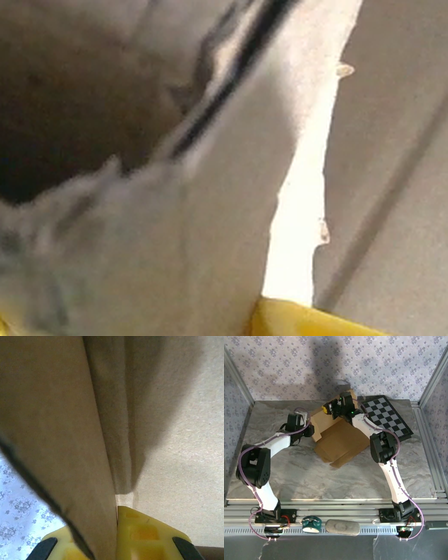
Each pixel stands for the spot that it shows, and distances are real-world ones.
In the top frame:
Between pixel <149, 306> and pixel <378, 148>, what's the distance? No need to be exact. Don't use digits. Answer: One hundred eighty-two millimetres.
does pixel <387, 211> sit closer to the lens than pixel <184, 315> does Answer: No.
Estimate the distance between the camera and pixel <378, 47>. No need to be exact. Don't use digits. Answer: Two hundred forty-five millimetres.
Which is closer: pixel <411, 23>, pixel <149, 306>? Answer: Pixel <149, 306>.
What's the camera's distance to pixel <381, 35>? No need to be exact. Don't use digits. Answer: Two hundred forty-seven millimetres.
